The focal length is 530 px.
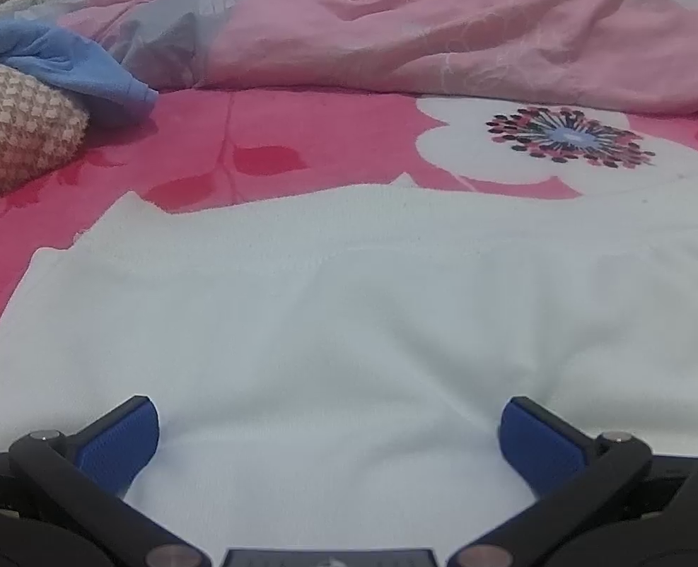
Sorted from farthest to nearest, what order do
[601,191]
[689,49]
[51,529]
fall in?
[689,49], [601,191], [51,529]

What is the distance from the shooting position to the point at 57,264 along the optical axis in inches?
7.62

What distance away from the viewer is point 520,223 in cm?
23.3

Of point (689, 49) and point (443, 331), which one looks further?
point (689, 49)

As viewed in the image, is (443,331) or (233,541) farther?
(443,331)

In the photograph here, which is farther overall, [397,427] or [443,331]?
[443,331]

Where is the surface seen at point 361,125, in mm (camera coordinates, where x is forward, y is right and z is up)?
(387, 10, 119)

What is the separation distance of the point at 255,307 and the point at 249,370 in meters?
0.030

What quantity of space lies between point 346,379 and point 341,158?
0.694 ft

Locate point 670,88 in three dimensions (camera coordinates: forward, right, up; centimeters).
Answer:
(43.1, 32.3, 19.4)

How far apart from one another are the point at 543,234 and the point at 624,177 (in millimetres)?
139

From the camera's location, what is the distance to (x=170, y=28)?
46.4 centimetres

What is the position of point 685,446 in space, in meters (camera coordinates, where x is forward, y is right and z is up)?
(0.132, 0.103, -0.049)

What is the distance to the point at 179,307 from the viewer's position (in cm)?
18.6

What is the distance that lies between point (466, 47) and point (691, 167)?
0.730ft

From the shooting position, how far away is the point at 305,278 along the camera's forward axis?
20.2cm

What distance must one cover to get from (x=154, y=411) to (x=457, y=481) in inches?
3.31

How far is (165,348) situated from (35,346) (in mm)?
47

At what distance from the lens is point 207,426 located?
147mm

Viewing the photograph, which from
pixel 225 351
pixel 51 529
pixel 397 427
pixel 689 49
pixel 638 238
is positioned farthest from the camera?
pixel 689 49

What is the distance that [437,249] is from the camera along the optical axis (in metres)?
0.216

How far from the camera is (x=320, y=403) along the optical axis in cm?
15.5

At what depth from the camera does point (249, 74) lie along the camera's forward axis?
45.4cm
